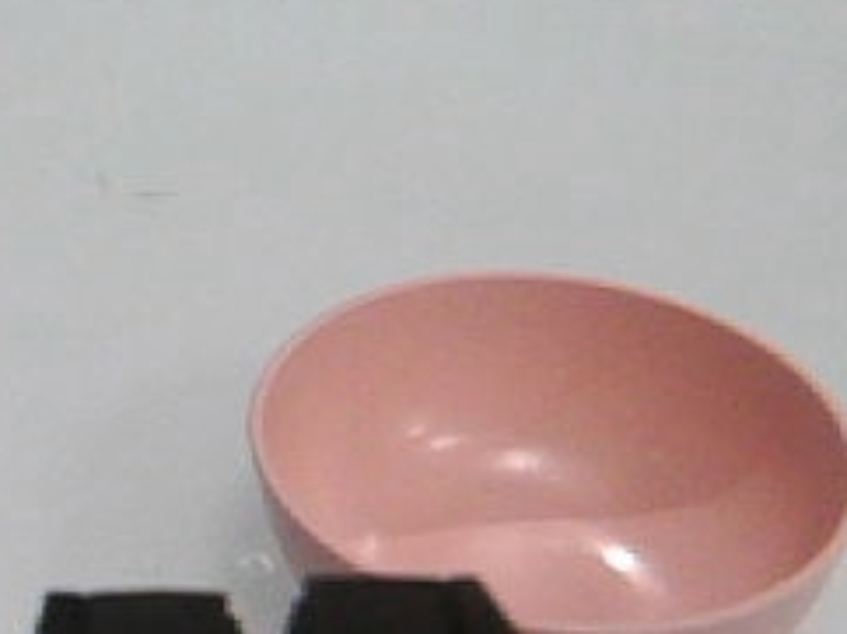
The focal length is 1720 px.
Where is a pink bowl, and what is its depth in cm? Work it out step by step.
Pixel: (579, 443)
Opposite edges: (300, 337), (810, 601)
Apparent size = sqrt((810 - 300)**2 + (601 - 337)**2) = 574 px
Physical size ~ 13.5 cm
Distance = focal length * physical size / apparent size = 1720 * 13.5 / 574 = 40.5 cm
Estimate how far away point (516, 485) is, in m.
0.438
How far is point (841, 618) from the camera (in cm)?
42.0
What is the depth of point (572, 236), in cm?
58.3
